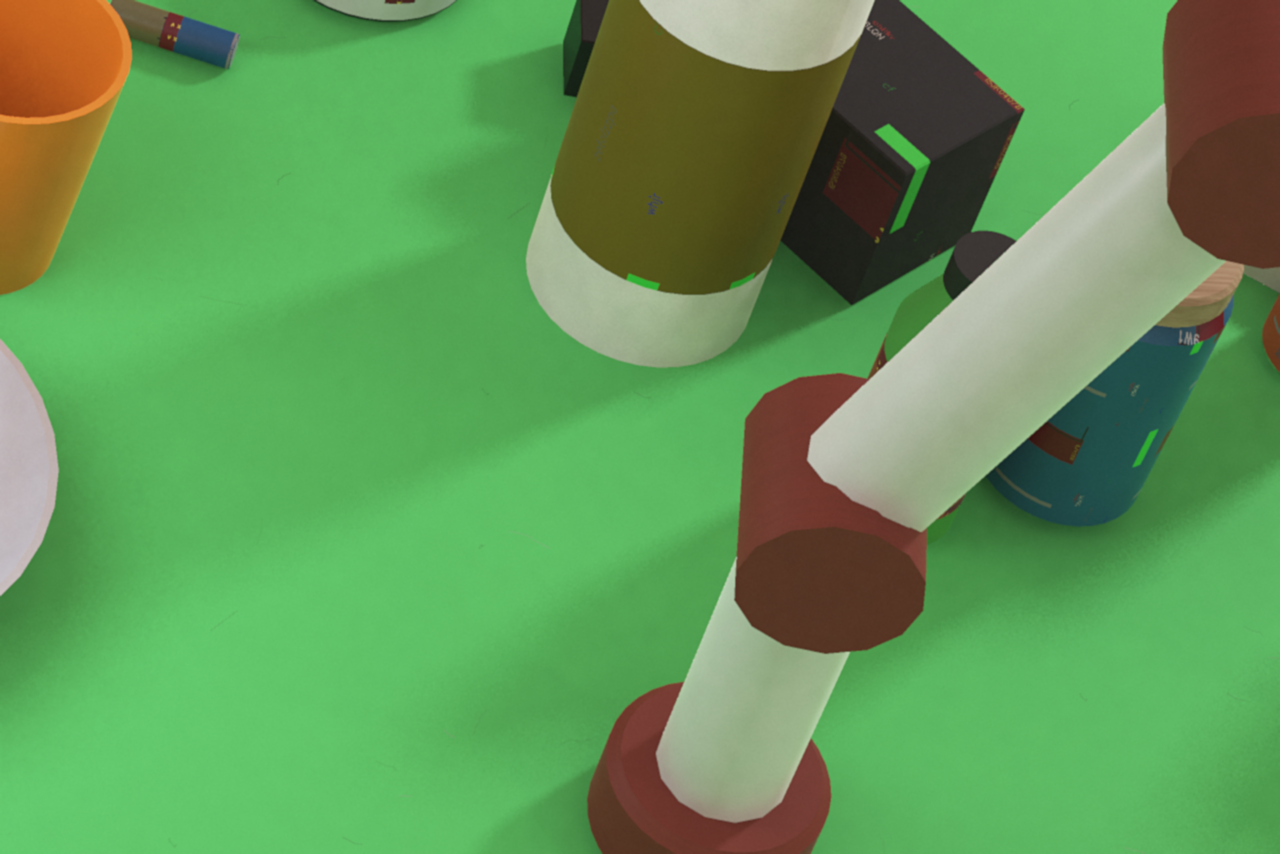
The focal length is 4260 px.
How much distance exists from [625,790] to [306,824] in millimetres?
106

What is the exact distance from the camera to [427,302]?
1574mm

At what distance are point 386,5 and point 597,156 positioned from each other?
6.61 inches

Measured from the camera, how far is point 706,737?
4.522 ft

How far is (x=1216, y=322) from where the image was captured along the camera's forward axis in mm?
1512

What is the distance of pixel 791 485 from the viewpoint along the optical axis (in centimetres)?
129.5

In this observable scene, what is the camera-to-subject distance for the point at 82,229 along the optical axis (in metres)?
1.555

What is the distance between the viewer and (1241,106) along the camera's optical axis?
115.1 centimetres

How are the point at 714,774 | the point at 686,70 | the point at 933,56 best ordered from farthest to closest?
the point at 933,56
the point at 686,70
the point at 714,774

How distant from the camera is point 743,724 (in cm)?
136.6

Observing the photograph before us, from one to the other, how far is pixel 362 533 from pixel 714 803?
177 mm

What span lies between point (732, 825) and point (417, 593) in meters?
0.152

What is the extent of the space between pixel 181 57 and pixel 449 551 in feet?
0.823

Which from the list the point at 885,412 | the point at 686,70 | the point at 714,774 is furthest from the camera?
the point at 686,70

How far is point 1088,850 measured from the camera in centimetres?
147.9

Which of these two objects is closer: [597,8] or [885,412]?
[885,412]

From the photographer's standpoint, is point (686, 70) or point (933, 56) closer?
point (686, 70)

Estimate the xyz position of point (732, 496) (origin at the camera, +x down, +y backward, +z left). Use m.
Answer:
(0.025, -1.548, -0.034)

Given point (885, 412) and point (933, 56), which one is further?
point (933, 56)

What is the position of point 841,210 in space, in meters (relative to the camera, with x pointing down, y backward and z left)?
(-0.082, -1.610, -0.076)

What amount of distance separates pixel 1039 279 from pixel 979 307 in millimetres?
26

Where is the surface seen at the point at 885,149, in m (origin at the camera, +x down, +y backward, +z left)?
(-0.103, -1.582, -0.091)

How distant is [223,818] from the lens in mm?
1397
